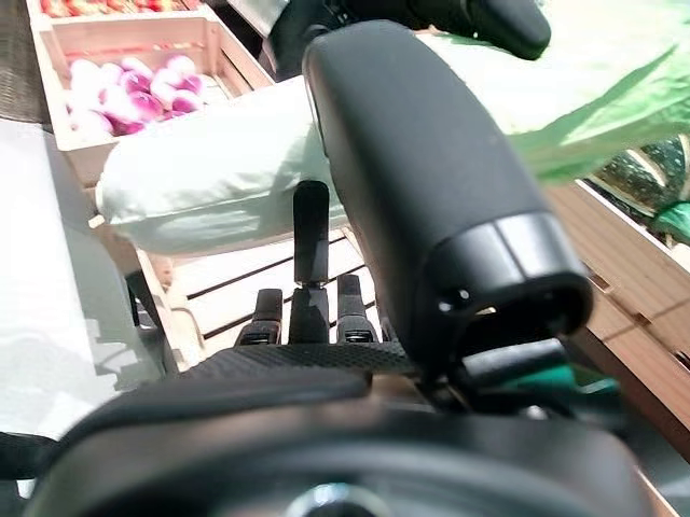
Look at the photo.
Depth of pixel column 202, row 267 minus depth of pixel column 528, row 358? In m, please. Return JSON.
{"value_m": 0.362}
Depth of pixel column 306, row 212 minus depth of pixel column 522, row 260? In m, please. Return JSON.
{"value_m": 0.069}
What depth would a depth sensor at the camera report for pixel column 466, row 289? In m, please. Return JSON.
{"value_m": 0.050}
What's the spatial distance between pixel column 528, row 358 and pixel column 306, row 212? In m, please. Return JSON.
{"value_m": 0.083}
How far is pixel column 444, row 282 from where the picture was taken? In m, please. Return JSON.
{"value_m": 0.052}
Determine the distance from pixel column 444, row 282 to pixel column 457, row 242. In m, please. Return JSON.
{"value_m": 0.007}
I need to know if pixel column 457, row 242 is closer than 0.04 m to the camera. Return JSON.
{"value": false}
Measure pixel column 466, row 289 to pixel column 522, row 260, straight line. In m, please. Return JSON.
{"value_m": 0.009}
